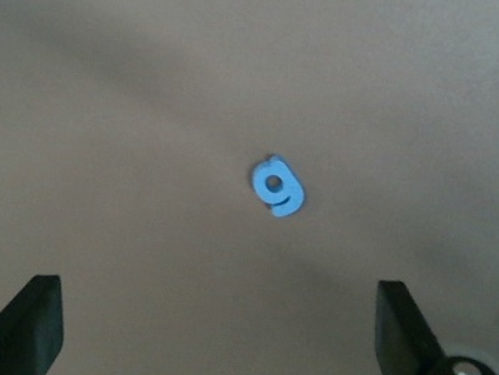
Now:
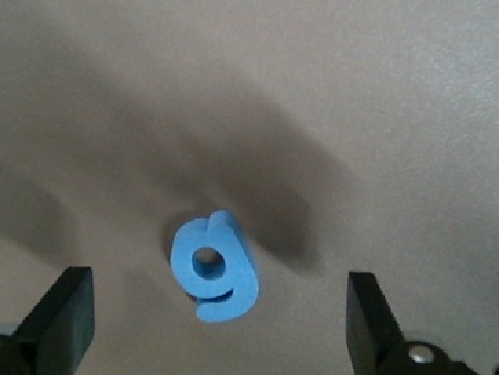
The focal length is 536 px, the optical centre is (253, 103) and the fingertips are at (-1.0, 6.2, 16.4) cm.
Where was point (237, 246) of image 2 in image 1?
[290, 174]
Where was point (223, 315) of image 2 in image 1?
[285, 212]
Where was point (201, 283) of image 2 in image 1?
[270, 195]
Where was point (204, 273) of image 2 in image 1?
[271, 190]
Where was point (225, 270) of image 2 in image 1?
[283, 187]
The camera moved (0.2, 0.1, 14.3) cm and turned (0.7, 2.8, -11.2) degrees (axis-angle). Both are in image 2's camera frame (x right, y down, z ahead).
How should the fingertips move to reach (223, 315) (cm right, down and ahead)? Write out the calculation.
In image 1: (285, 212)
Lens distortion: small
Corrected for the turn = (285, 212) rotated by (-0.7, -2.8, 11.2) degrees = (237, 220)
Shift in y = 220 − 315 = -95 px
Pixels from centre = 220 − 103 = 117 px
Depth = (focal length × move down − pixels from centre × move ahead) / shift = (536 × 0.1 − 117 × 14.3) / (-95) = (53.6 − 1673.1) / (-95) = -1619.5 / (-95) = 17.0 cm
Right of the camera = (x − centre x) × depth / focal length = (223 − 253) × 17.0 / 536 = -1.0 cm
Down from the camera = (y − centre y) × depth / focal length = (315 − 103) × 17.0 / 536 = 6.7 cm
Offset = (right, down, depth) − fingertips = (-1.0, 6.7, 17.0) − (-1.0, 6.2, 16.4) = (0.0, 0.5, 0.6) cm
Between the fingers? maybe
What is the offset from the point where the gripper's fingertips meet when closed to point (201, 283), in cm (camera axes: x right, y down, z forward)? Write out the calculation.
In image 1: (270, 195)
Lens distortion: small
Corrected for the turn = (270, 195) rotated by (-0.7, -2.8, 11.2) degrees = (225, 201)
Shift in y = 201 − 283 = -82 px
Pixels from centre = 201 − 103 = 98 px
Depth = (focal length × move down − pixels from centre × move ahead) / shift = (536 × 0.1 − 98 × 14.3) / (-82) = (53.6 − 1401.4) / (-82) = -1347.8 / (-82) = 16.4 cm
Right of the camera = (x − centre x) × depth / focal length = (201 − 253) × 16.4 / 536 = -1.6 cm
Down from the camera = (y − centre y) × depth / focal length = (283 − 103) × 16.4 / 536 = 5.5 cm
Offset = (right, down, depth) − fingertips = (-1.6, 5.5, 16.4) − (-1.0, 6.2, 16.4) = (-0.6, -0.7, 0.0) cm
Between the fingers? yes
